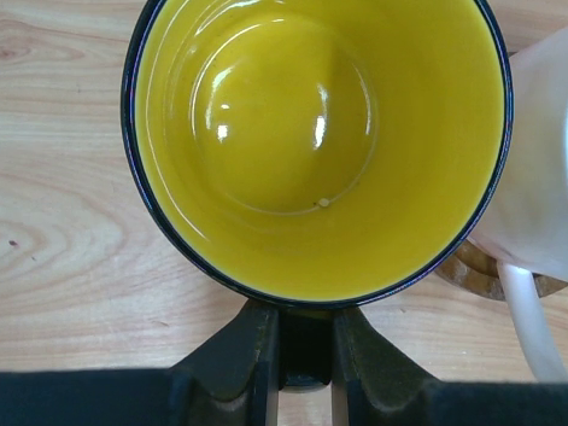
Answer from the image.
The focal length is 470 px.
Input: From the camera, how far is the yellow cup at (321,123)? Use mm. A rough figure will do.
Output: Roughly 143 mm from the viewpoint.
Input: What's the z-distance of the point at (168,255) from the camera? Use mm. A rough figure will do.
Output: It's roughly 196 mm from the lens.
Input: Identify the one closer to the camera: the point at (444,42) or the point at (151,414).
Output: Closer: the point at (151,414)
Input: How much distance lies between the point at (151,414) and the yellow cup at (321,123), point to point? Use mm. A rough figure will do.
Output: Roughly 120 mm.
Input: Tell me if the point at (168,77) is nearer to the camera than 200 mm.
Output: yes
